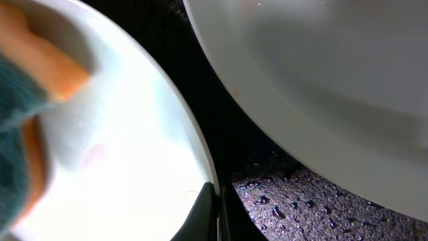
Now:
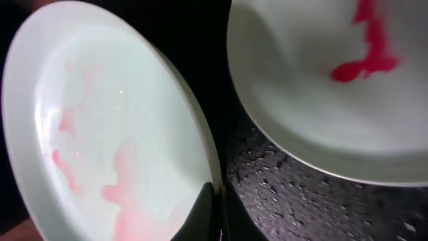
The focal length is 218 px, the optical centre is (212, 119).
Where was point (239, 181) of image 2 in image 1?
hidden
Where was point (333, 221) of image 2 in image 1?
out of view
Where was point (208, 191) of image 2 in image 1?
on the gripper
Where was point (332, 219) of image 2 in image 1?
out of view
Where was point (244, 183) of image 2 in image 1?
hidden
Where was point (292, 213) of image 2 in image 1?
out of view
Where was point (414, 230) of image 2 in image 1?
out of view
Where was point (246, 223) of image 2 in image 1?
on the gripper
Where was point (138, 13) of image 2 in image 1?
out of view
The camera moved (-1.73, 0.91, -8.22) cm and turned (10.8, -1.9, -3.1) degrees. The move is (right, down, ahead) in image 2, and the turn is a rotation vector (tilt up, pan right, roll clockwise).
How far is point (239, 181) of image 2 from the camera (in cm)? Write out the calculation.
Same point in image 1: hidden, so can't triangulate
Estimated depth ≈ 18.5 cm
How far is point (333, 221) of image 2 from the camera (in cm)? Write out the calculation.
Same point in image 1: out of view, so can't triangulate
Estimated depth ≈ 16.5 cm
